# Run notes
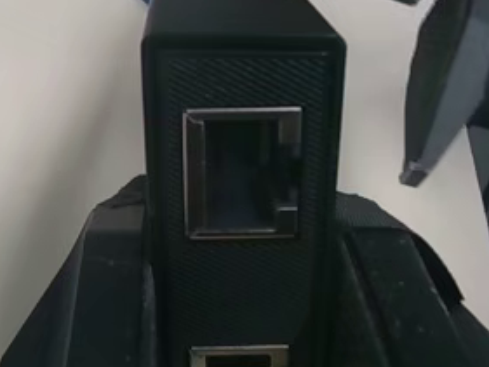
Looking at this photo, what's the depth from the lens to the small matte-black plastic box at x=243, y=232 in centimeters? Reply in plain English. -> Around 7.4 cm.
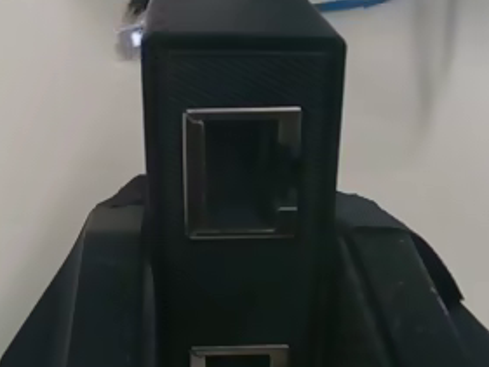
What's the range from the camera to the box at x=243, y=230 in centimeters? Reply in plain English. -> Around 7.3 cm.
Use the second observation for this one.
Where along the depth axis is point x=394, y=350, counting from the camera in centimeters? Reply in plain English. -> About 6.4 cm.
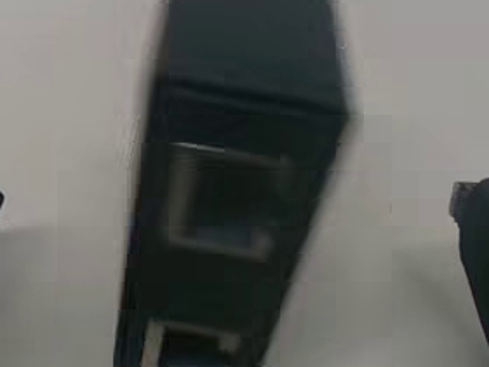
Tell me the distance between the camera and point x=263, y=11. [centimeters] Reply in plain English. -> Point x=263, y=11 sits about 7.6 cm away.
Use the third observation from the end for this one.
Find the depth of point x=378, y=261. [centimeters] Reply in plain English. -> About 7.7 cm.
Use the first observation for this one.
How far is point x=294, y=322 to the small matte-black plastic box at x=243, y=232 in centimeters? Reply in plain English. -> Looks like 1.2 cm.
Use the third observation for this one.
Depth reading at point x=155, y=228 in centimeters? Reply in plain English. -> 7.6 cm from the camera.
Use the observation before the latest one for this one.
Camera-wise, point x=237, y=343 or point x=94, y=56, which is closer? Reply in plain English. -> Going with point x=237, y=343.
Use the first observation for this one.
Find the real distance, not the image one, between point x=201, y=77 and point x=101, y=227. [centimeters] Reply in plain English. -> That's roughly 2.3 cm.
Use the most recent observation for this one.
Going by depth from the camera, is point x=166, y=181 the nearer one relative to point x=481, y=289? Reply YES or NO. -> YES
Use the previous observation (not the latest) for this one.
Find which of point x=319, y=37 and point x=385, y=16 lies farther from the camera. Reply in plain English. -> Point x=385, y=16 is the more distant one.
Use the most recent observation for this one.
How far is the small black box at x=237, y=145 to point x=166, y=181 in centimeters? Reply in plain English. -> Estimated: 0.9 cm.
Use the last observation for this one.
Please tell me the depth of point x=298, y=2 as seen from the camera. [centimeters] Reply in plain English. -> Around 7.9 cm.
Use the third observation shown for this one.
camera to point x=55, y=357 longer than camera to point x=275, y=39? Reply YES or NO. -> YES
